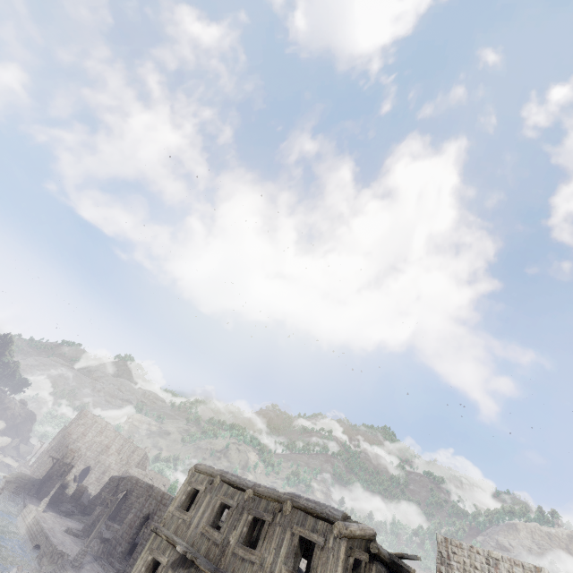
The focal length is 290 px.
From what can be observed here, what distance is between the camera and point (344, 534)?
367 inches

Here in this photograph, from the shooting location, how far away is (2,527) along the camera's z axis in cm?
2906

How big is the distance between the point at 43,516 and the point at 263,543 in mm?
36856

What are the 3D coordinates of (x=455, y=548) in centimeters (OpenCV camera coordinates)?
(1163, 1805, 1975)

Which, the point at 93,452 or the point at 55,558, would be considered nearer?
the point at 55,558

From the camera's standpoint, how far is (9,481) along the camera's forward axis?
4022cm

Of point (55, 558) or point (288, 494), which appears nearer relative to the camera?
point (288, 494)

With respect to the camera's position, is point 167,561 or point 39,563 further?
point 39,563

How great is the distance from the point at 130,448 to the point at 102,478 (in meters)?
12.4

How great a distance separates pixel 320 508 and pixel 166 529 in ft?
26.1

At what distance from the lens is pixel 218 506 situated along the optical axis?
41.5ft

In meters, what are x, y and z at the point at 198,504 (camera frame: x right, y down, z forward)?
(-4.10, 10.14, 13.32)

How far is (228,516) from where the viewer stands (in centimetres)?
1203

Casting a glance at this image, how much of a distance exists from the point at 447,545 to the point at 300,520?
57.2 ft

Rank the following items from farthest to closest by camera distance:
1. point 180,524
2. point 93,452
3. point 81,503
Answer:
point 93,452 > point 81,503 > point 180,524

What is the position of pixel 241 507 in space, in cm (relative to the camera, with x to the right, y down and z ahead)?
(-190, 930, 1207)

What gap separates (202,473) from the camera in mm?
14516

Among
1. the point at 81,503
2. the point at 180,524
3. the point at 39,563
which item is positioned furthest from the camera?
the point at 81,503

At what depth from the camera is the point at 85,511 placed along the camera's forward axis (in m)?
42.7

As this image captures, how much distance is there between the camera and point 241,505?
1213cm

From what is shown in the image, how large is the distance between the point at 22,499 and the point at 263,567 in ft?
155

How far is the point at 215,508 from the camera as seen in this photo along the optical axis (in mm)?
12633

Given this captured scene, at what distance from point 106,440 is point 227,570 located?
6810 centimetres
